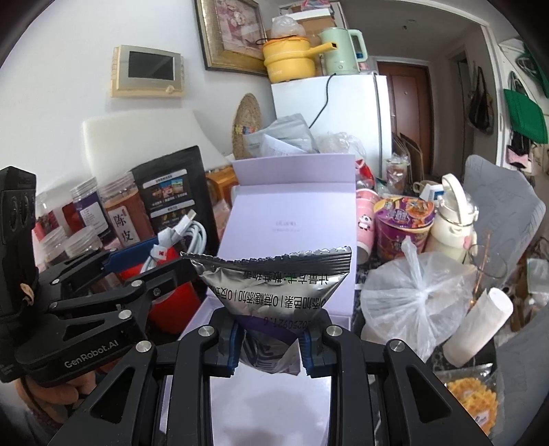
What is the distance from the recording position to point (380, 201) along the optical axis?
409mm

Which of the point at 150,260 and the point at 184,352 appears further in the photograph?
the point at 150,260

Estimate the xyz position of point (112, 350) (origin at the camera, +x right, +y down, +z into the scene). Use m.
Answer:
(-0.072, 0.053, 0.066)

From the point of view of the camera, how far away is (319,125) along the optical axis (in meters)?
0.80

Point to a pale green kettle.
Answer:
[340,51]

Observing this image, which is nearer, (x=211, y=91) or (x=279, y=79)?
(x=211, y=91)

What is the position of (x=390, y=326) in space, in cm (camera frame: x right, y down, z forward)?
(13.2, 10.1, 18.9)

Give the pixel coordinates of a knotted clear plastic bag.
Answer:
(415, 298)

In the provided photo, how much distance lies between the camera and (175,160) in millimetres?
318

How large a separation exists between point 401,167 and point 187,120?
675 mm

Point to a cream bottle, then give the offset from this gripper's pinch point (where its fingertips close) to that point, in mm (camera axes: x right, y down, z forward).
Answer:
(450, 223), offset (320, -56, 147)

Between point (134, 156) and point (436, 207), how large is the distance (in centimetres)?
67.1

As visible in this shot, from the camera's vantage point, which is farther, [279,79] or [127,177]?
[279,79]

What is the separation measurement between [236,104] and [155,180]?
58.8 centimetres

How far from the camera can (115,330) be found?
68 mm

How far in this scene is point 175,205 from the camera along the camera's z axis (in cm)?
33.9

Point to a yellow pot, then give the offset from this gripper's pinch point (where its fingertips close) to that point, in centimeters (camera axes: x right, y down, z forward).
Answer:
(288, 58), offset (7.6, -76.5, 52.3)

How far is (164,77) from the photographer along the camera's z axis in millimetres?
400

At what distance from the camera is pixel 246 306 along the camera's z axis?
0.265 ft

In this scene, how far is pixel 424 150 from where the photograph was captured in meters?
2.69

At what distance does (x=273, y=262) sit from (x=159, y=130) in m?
0.55

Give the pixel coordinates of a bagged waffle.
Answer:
[470,398]

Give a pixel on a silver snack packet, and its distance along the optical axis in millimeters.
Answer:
(271,285), 80 millimeters
